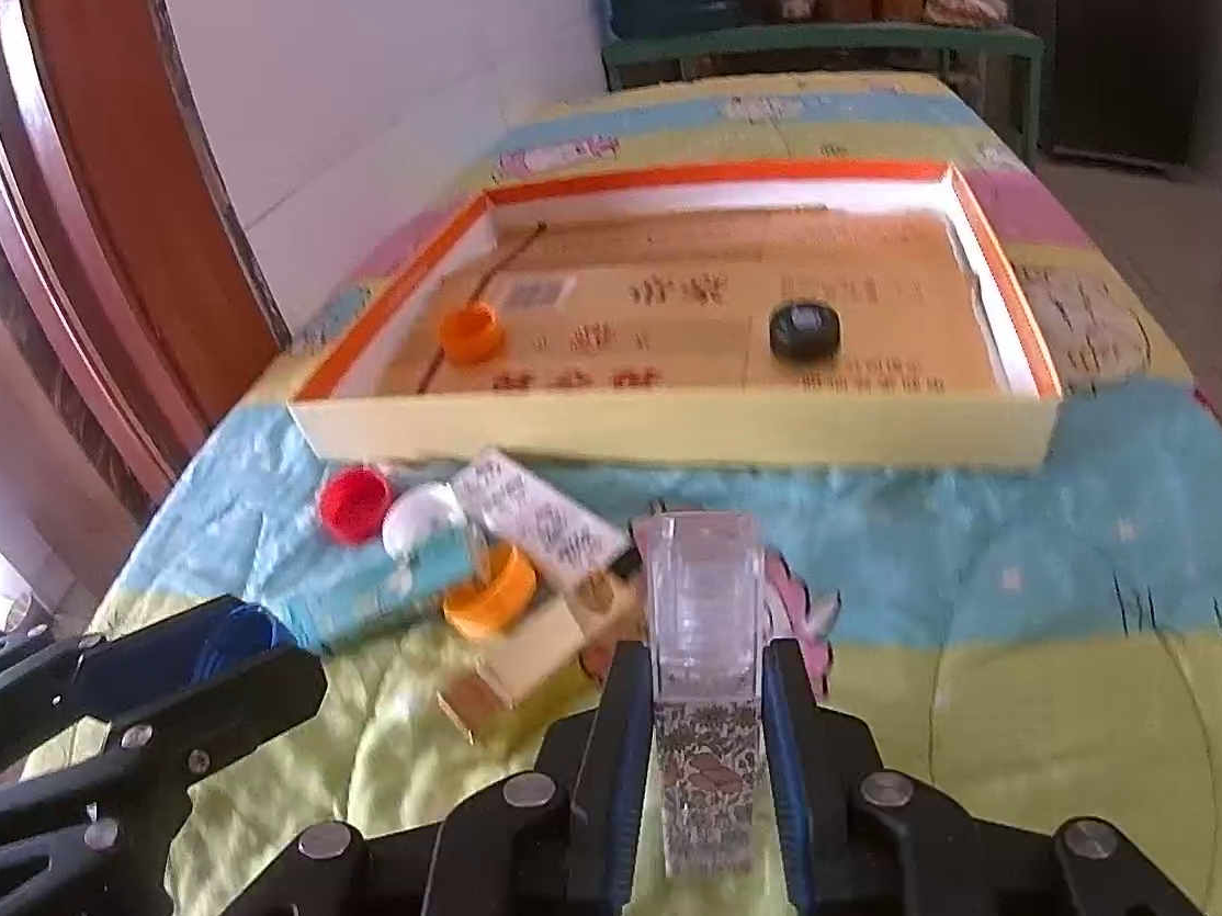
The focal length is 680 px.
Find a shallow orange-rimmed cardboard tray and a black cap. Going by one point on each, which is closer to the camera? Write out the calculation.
Shallow orange-rimmed cardboard tray: at (982, 395), depth ≈ 19.9 cm
Black cap: at (800, 330), depth ≈ 26.4 cm
Depths: 19.9 < 26.4
Closer to the camera: shallow orange-rimmed cardboard tray
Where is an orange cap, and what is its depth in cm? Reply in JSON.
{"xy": [476, 608], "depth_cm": 18.7}
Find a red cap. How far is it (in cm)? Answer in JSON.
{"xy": [354, 498], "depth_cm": 23.7}
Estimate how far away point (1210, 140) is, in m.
1.599
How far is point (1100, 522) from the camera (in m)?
0.198
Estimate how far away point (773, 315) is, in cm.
27.3
